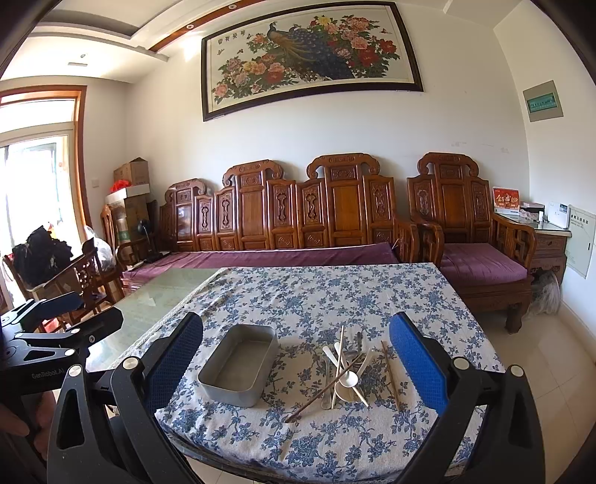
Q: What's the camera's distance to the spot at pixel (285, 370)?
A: 45.8cm
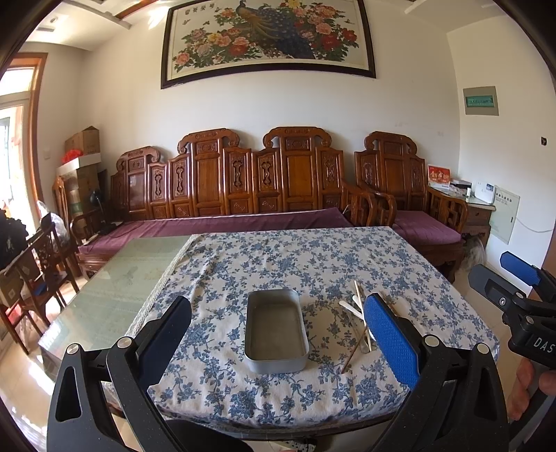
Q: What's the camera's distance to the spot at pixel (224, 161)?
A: 155.0cm
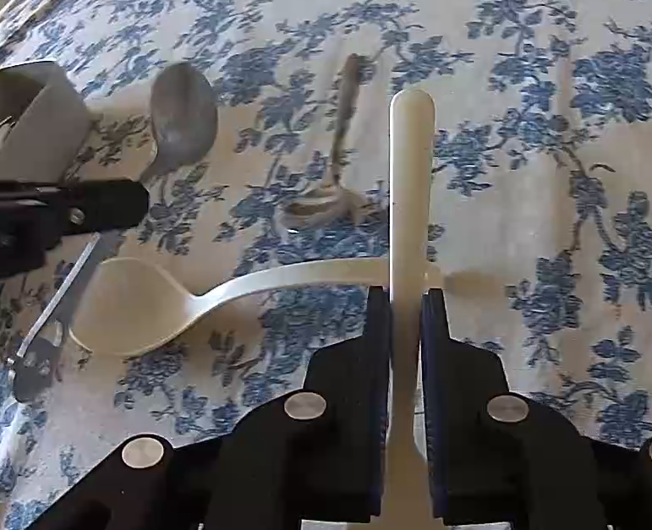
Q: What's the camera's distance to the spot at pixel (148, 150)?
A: 31.6cm
